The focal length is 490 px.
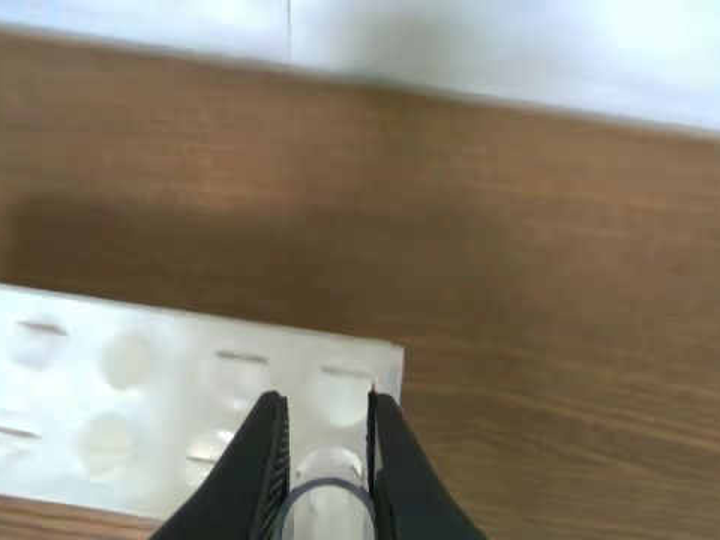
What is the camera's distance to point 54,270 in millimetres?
223

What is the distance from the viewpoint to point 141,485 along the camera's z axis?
120 mm

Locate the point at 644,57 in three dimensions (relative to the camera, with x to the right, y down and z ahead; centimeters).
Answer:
(13.5, -10.1, 24.3)

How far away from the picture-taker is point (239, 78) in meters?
0.260

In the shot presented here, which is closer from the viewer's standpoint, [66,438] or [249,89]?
[66,438]

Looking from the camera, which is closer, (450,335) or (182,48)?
(450,335)

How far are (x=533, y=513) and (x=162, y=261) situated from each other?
20.3 cm

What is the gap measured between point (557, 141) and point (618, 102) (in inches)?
1.44

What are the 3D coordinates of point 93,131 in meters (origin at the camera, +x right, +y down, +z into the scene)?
(-0.137, -0.072, 0.244)

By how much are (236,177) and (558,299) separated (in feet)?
0.560

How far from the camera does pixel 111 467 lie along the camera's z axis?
12.1 cm

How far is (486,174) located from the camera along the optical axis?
0.262 metres

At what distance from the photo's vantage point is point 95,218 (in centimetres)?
23.1

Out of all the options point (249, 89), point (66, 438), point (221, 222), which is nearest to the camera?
point (66, 438)

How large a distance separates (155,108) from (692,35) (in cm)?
25.6

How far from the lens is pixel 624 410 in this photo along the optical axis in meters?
0.236

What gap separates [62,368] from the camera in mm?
127
